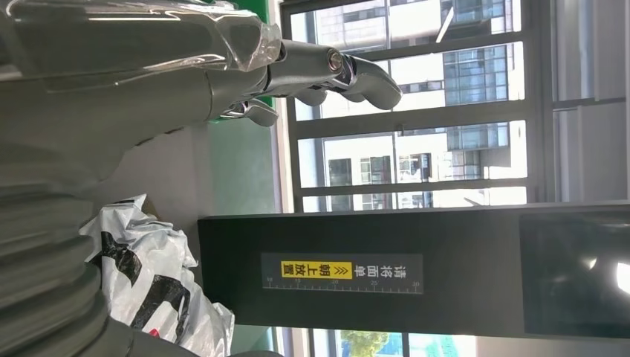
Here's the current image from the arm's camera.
Say the depth of point 345,243.
(1) 5.1 in (2) 8.5 in (3) 14.0 in (4) 3.1 in
3
How far back from the lens is point 562,309?
(1) 50.3 in (2) 12.0 in (3) 24.6 in
2
Depth reading at point 467,233?
(1) 3.5 in (2) 12.6 in (3) 6.6 in
2
